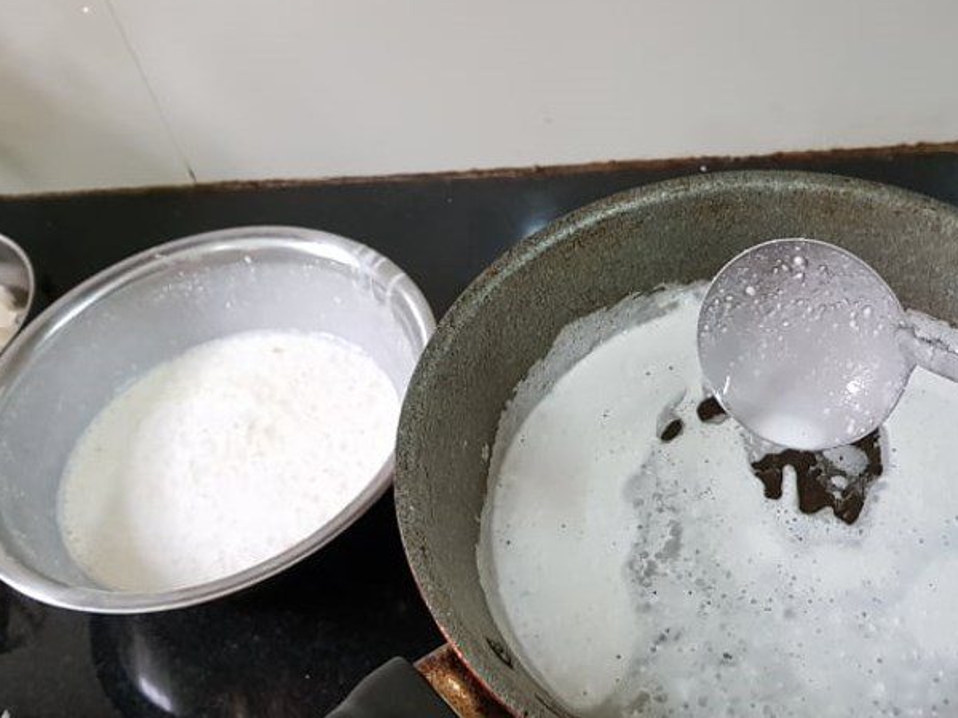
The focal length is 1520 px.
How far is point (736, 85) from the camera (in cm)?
64.9
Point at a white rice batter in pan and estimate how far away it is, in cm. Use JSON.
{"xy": [771, 578], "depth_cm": 54.8}
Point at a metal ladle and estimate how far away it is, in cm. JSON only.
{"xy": [851, 355], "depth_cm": 54.7}
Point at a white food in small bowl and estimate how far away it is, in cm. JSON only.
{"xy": [225, 458], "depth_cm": 61.4}
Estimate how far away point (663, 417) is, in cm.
59.2
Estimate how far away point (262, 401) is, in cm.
63.3
